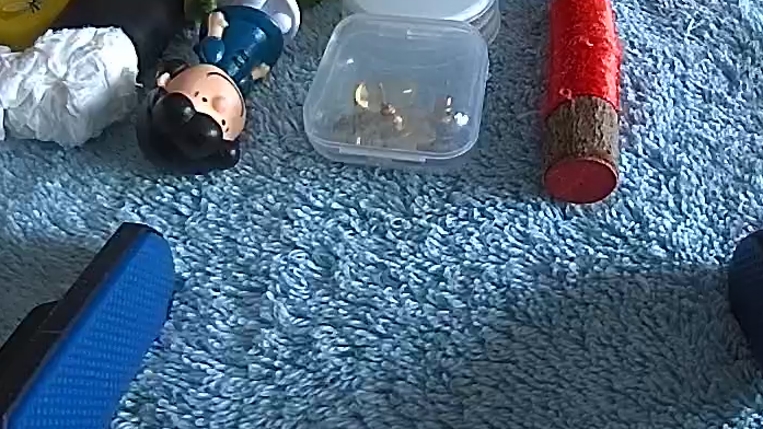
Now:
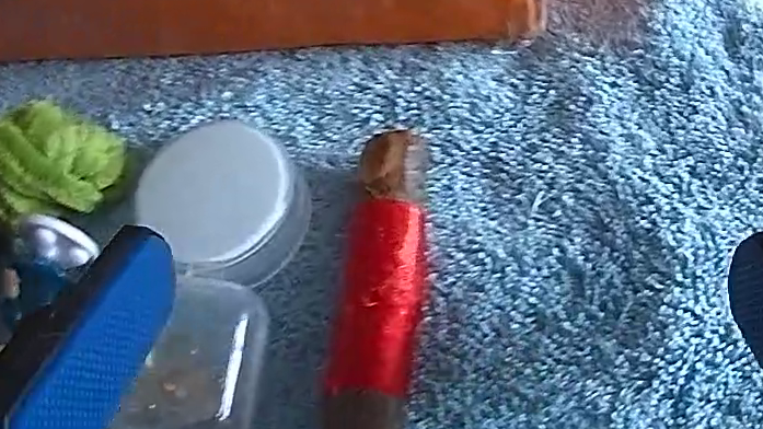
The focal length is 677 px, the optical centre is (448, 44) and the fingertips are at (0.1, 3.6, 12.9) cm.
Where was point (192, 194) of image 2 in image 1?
out of view
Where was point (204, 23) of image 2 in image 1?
out of view
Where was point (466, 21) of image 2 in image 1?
out of view
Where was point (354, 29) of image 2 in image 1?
out of view
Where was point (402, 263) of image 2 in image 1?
[606, 27]
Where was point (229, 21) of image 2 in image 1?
out of view
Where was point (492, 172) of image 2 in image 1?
[650, 8]
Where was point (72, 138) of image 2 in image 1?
out of view
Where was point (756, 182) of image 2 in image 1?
out of view
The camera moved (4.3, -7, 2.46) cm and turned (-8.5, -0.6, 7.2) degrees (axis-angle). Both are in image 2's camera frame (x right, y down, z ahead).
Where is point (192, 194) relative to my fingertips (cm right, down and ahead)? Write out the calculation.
In image 1: out of view, so can't triangulate
Depth ~ 13.5 cm
Right of the camera ~ -5.5 cm
Down from the camera ~ 3.2 cm
Offset = (right, down, depth) - fingertips = (-5.5, 3.2, 13.5) - (0.1, 3.6, 12.9) = (-5.6, -0.4, 0.6) cm
Between the fingers? no
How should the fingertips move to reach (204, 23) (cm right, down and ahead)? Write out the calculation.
In image 1: out of view, so can't triangulate
Depth ~ 16.4 cm
Right of the camera ~ -6.2 cm
Down from the camera ~ -0.5 cm
Offset = (right, down, depth) - fingertips = (-6.2, -0.5, 16.4) - (0.1, 3.6, 12.9) = (-6.3, -4.1, 3.5) cm
Between the fingers? no
